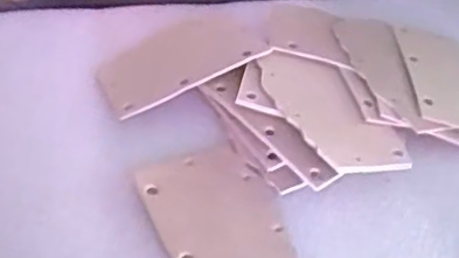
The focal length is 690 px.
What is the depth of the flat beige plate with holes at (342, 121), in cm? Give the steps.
Edges: (273, 53), (386, 171)
Actual span: about 8.0 cm
Span in the image = sqrt((386 - 273)^2 + (171 - 53)^2) = 163 px
Distance from the camera = focal length * actual span / span in the image = 690 * 8.0 / 163 = 33.9 cm
